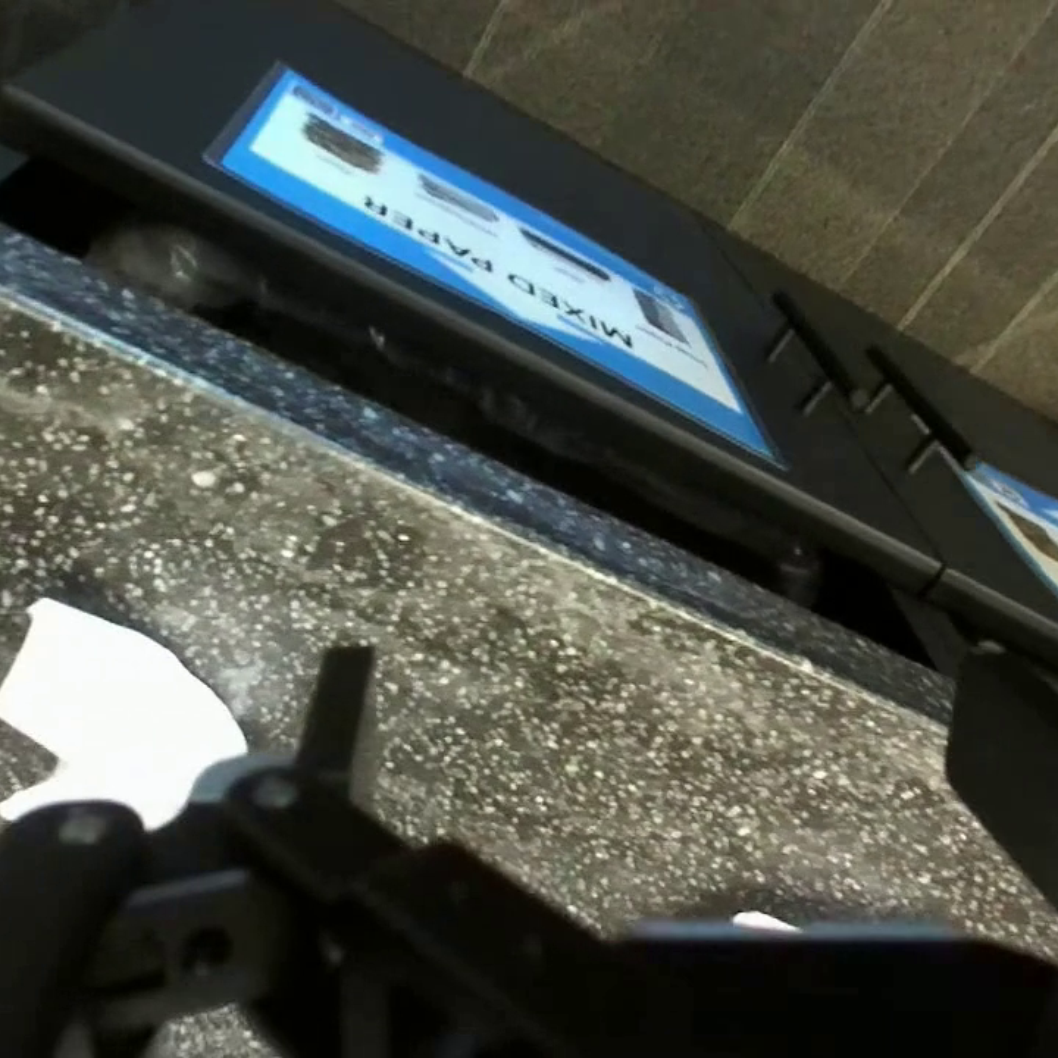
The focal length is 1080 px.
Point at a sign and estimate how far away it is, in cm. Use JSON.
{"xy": [382, 193], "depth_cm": 52.4}
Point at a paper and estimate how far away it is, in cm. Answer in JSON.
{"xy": [102, 695], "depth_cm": 31.0}
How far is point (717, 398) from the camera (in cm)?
53.3
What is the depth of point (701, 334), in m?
0.625
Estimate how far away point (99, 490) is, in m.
0.274
